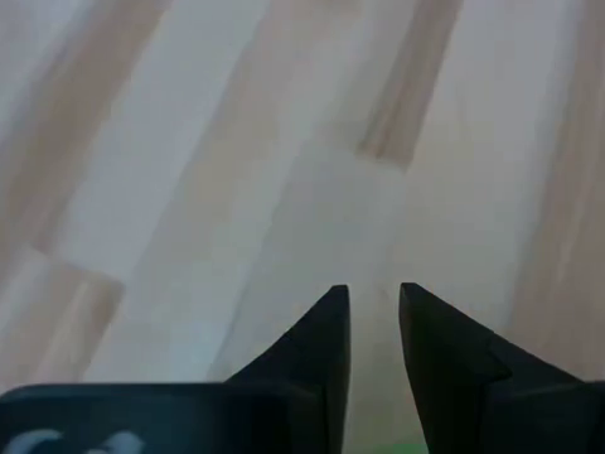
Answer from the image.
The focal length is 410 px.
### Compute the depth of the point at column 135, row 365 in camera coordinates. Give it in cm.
It's 15.3 cm away.

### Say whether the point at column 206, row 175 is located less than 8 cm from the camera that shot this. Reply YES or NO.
NO

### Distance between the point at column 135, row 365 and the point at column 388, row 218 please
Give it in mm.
Roughly 109 mm in a straight line.

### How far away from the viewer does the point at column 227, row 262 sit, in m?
Roughly 0.161 m.

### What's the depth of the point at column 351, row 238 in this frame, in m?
Its depth is about 0.159 m.

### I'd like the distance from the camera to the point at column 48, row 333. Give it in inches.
I'd estimate 6.3 in.

